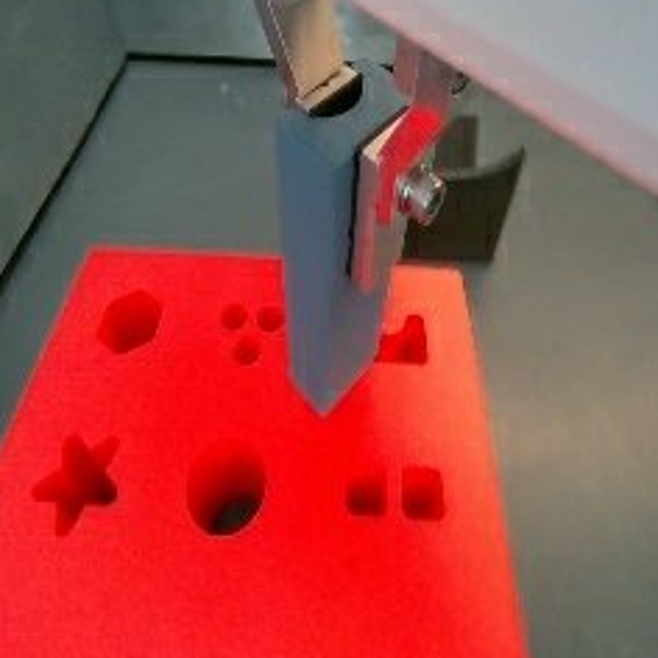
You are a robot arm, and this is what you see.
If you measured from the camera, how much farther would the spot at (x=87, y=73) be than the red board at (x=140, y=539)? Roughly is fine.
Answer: Approx. 245 mm
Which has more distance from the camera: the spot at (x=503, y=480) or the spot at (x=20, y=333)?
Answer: The spot at (x=20, y=333)
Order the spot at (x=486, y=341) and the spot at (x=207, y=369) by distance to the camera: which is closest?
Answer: The spot at (x=207, y=369)
